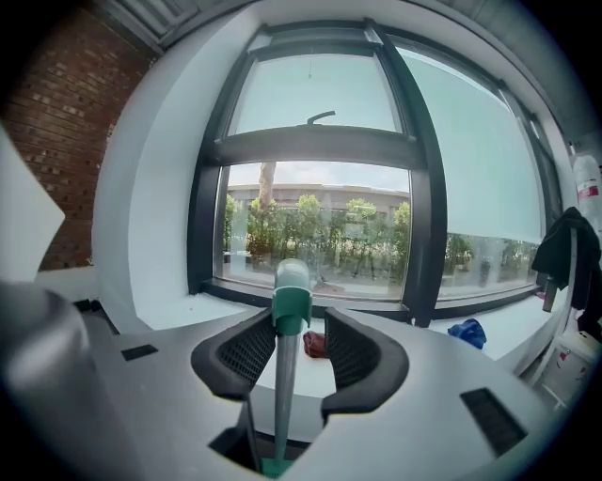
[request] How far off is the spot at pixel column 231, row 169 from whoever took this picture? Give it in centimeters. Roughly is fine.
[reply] Its depth is about 60 centimeters.
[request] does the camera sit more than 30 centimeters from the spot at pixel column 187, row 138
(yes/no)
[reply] yes
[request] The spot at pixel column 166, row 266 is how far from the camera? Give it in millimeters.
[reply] About 412 millimeters.
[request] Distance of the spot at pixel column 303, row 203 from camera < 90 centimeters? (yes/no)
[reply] yes
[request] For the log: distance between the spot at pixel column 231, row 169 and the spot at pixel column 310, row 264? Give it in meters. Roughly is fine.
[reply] roughly 0.57 meters
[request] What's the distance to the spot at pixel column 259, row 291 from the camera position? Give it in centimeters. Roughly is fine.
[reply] Close to 52 centimeters.
